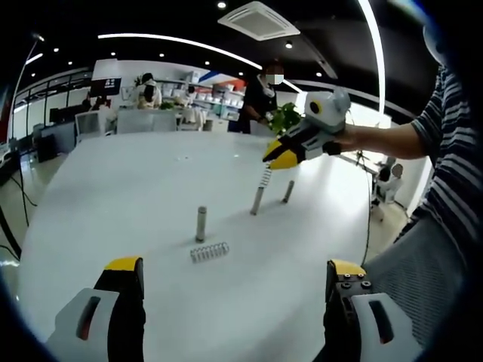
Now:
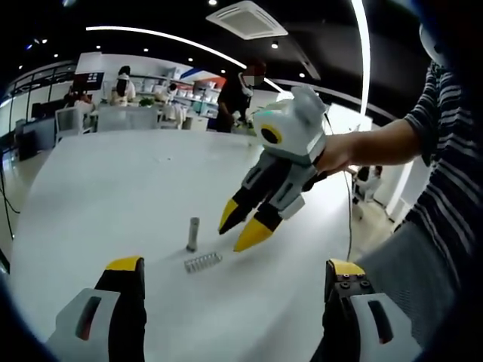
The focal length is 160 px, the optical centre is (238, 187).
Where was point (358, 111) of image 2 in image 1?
[377, 109]
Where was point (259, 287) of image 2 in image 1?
[266, 280]
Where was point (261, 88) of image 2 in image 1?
[280, 89]
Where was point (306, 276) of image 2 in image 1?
[317, 272]
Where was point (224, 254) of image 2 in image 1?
[232, 244]
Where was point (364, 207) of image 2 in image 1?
[384, 209]
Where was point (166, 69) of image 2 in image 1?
[184, 73]
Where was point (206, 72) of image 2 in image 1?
[224, 74]
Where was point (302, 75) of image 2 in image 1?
[319, 74]
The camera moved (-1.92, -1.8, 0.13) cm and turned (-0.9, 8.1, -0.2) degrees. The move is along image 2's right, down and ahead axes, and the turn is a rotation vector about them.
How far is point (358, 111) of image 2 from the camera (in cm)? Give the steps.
Match in image 1: (377, 109)
Lens distortion: too large to triangulate
Estimated depth ≈ 359.2 cm
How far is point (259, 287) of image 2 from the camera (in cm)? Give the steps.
Match in image 1: (266, 280)
Lens distortion: too large to triangulate
Estimated depth ≈ 18.4 cm
